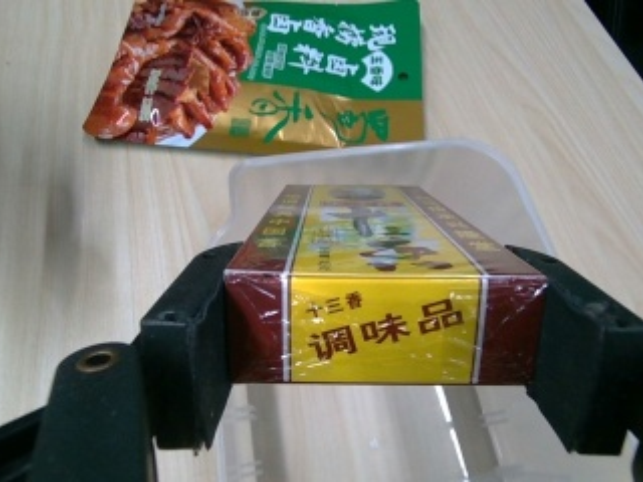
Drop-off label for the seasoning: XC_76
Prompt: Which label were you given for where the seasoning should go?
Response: The label for the seasoning is XC_76.

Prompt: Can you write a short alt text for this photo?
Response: A gripper holds a boxed seasoning over a clear plastic container, with a food packet lying on the table behind it.

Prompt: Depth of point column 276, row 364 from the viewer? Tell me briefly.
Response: It's 3.1 inches away.

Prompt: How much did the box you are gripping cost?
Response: Can't tell from the photo.

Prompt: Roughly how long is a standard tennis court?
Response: A standard tennis court is about 23.8 metres long.

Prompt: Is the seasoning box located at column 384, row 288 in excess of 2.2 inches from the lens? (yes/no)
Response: yes

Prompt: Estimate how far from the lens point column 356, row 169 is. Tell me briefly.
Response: Its depth is about 8.0 inches.

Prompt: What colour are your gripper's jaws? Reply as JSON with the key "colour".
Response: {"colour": "black"}

